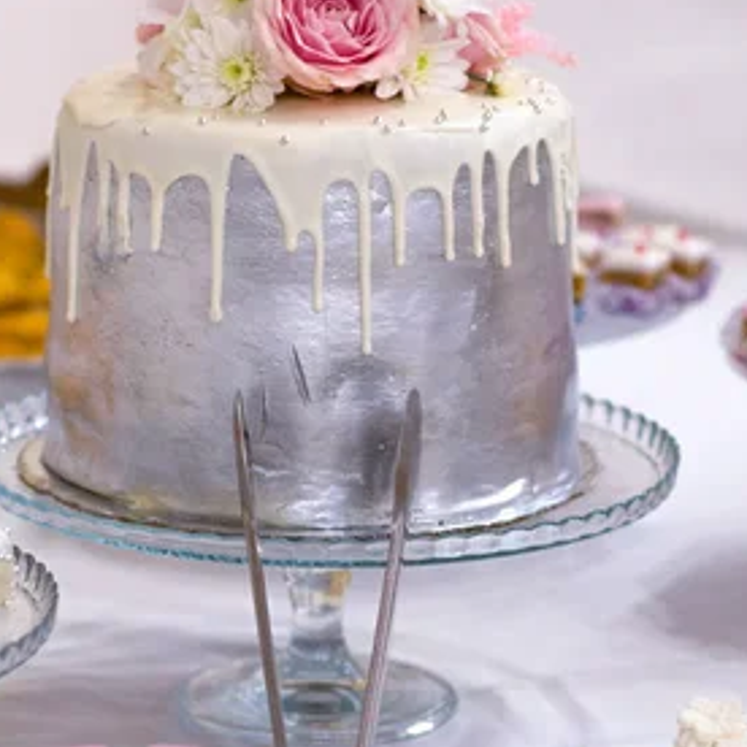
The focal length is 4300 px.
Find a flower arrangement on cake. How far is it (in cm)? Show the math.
Position in the image: (336, 1)
Edge pixels: (142, 17), (521, 1)
Size in pixels = √((521 − 142)² + (17 − 1)²) = 379 px
True size ≈ 13.9 cm
Distance from the camera = focal length × true size / size in pixels = 4300 × 13.9 / 379 = 157.7 cm
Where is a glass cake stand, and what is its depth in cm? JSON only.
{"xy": [328, 564], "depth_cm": 153.1}
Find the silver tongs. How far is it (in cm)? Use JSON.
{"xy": [391, 580], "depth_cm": 150.4}
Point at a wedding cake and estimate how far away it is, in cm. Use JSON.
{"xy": [320, 231], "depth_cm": 154.5}
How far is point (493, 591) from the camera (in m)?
1.790
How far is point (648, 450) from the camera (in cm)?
168.3
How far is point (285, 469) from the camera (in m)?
1.565
